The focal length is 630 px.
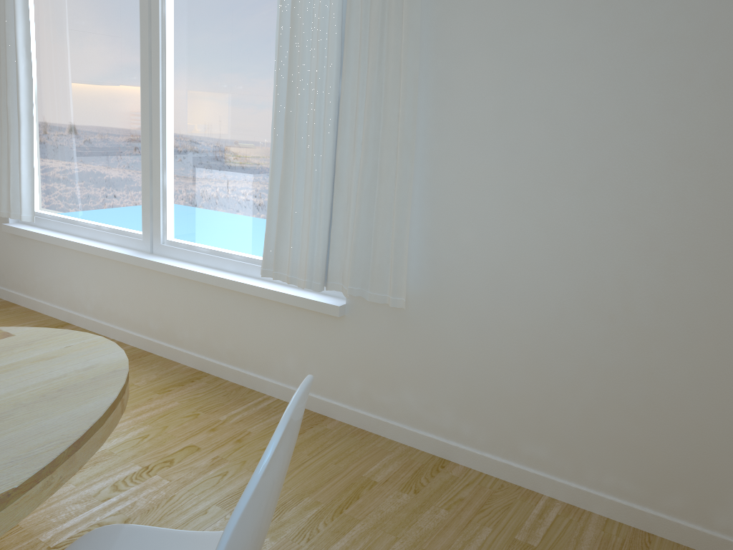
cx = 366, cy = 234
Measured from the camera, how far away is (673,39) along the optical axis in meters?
1.95

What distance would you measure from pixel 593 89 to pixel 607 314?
2.49 feet

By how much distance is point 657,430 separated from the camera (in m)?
2.12

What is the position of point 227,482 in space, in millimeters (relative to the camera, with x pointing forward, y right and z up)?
(2336, -513, -911)

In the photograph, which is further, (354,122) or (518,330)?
(354,122)

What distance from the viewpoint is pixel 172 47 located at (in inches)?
130

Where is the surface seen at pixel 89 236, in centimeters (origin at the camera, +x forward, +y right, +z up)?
(384, -168, -1)

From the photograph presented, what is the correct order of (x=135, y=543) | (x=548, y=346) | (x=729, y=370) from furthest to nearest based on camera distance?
(x=548, y=346)
(x=729, y=370)
(x=135, y=543)

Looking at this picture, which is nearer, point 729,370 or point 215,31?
point 729,370

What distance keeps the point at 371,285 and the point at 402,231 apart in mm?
266

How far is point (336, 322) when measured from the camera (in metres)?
2.81

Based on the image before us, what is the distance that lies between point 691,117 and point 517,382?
3.59 feet

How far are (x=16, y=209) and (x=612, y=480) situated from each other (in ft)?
12.0

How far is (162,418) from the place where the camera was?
2.79 m

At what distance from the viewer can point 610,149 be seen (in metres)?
2.09

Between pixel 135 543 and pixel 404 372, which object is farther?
pixel 404 372

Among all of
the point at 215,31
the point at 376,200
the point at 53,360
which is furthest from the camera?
the point at 215,31

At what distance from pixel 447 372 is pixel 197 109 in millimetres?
1828

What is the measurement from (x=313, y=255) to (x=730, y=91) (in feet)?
5.25

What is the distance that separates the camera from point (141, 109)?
3438mm

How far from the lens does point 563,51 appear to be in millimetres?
2137

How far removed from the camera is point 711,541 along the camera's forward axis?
6.77 ft

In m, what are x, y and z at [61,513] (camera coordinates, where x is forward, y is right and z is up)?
(2.11, -1.01, -0.93)
